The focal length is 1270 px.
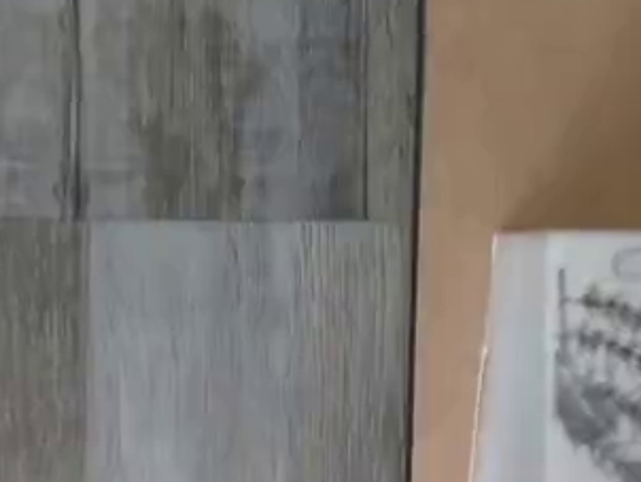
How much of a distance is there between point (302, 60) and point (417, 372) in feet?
0.383

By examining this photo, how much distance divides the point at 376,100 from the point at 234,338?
82 mm

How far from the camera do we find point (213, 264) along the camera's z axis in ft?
1.261

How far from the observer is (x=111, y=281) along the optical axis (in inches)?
15.22

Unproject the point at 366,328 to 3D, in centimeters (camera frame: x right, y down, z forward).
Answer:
(1.4, 2.6, 38.1)

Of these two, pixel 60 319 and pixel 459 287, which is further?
pixel 60 319

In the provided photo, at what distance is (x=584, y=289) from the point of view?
122 mm

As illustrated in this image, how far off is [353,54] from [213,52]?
0.137ft

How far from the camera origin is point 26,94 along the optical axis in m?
0.389

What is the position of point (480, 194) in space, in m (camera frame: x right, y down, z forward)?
(0.038, -0.011, 0.304)

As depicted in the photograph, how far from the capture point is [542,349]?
12.5cm

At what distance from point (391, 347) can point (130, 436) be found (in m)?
0.081

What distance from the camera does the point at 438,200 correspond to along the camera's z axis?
0.306 meters

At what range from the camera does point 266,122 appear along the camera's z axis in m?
0.383

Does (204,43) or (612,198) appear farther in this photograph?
(204,43)

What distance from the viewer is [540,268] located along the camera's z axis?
0.130 meters

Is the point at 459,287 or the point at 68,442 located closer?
the point at 459,287

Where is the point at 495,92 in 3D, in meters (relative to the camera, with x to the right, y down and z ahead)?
(0.042, -0.036, 0.303)

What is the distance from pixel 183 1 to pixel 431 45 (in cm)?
10.7

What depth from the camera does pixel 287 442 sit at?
1.255 feet

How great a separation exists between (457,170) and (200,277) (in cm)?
10.8
